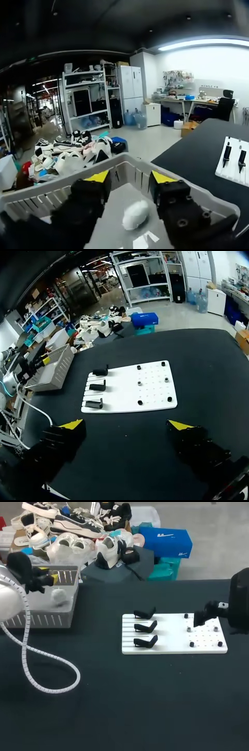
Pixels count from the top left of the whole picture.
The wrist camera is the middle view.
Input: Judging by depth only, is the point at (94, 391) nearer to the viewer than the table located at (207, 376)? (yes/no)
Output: No.
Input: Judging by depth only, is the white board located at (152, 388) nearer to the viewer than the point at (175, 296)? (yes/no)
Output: Yes.
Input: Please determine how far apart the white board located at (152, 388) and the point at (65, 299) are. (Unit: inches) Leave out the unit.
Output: 141.8
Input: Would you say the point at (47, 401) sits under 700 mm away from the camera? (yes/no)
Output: Yes.
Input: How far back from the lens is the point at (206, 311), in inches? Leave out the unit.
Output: 63.8
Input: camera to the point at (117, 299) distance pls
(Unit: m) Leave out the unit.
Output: 3.534
